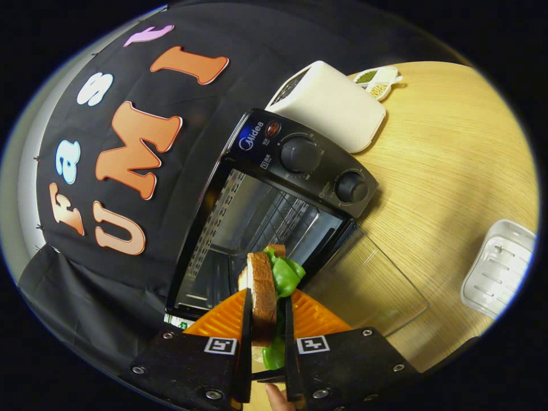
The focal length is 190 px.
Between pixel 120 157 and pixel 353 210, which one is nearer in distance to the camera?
pixel 353 210

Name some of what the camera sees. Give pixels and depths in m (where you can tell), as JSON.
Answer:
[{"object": "pale wooden tabletop", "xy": [442, 171]}, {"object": "white pop-up toaster", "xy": [331, 105], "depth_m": 0.212}, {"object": "lettuce sandwich", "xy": [265, 285], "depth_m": 0.109}, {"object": "black cloth wall", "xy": [83, 274]}, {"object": "white tray", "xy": [499, 269]}, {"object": "black toaster oven", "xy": [271, 211]}]

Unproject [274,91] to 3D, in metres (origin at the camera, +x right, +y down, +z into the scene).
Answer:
(0.008, -0.429, 0.502)

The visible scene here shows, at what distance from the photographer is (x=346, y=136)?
245 millimetres

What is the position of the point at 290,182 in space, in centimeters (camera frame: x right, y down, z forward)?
(1.5, -2.3, 16.6)

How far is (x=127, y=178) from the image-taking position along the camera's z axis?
0.508 m

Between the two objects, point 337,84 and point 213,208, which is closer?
point 213,208

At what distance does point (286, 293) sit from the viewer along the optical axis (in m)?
0.111

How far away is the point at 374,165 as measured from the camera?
244 millimetres

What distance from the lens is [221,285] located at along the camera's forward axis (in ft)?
0.928

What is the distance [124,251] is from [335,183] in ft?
2.925

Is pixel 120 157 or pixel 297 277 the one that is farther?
pixel 120 157

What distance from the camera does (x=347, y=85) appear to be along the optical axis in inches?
7.82

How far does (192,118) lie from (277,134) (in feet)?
1.614

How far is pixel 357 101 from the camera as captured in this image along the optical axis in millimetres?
212

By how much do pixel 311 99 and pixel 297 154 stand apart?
129 mm

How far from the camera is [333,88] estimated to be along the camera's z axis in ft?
0.650

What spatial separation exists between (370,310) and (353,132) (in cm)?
27.7
